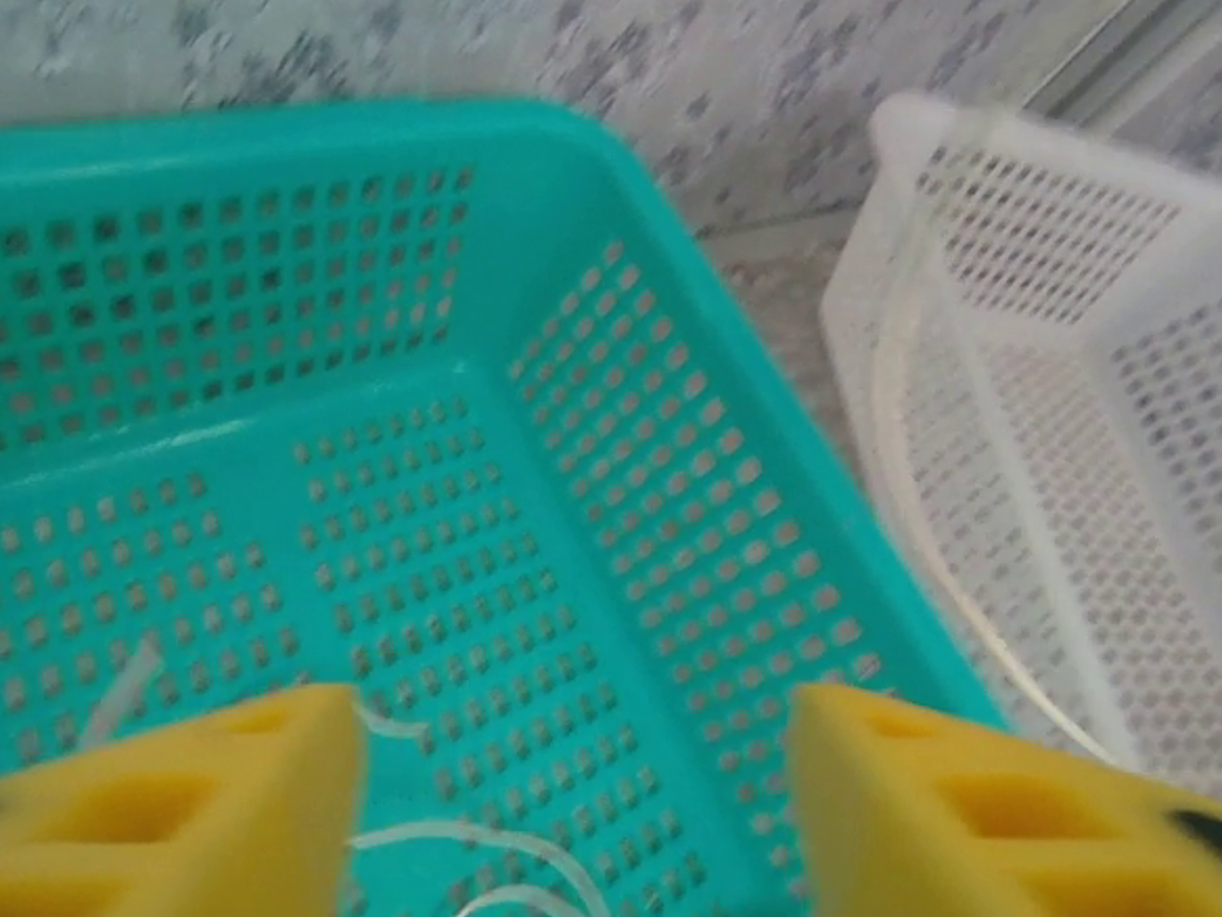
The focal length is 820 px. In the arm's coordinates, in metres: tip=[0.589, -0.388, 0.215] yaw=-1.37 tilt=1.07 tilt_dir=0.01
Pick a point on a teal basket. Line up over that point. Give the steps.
Teal basket: pixel (388, 398)
Spot straight below the gripper: (361, 872)
Offset right in the image ~ -0.013 m, after correcting for the viewing angle (in raw pixels, the point is right of the landing spot)
Offset up in the image ~ 0.157 m
Image right, in the arm's axes = (cos(yaw), sin(yaw)) = (cos(-1.37), sin(-1.37)) = (0.199, -0.980)
Image up, in the arm's axes = (-sin(yaw), cos(yaw)) = (0.980, 0.199)
Move = offset right * image right + offset up * image up = -0.013 * (0.199, -0.980) + 0.157 * (0.980, 0.199) = (0.151, 0.044) m
New position = tip + move = (0.589, -0.388) + (0.151, 0.044) = (0.740, -0.344) m
Distance to move = sqrt(0.151**2 + 0.044**2) = 0.157 m
Lined up before moving (within 0.02 m)? 0.157 >= 0.02, so no
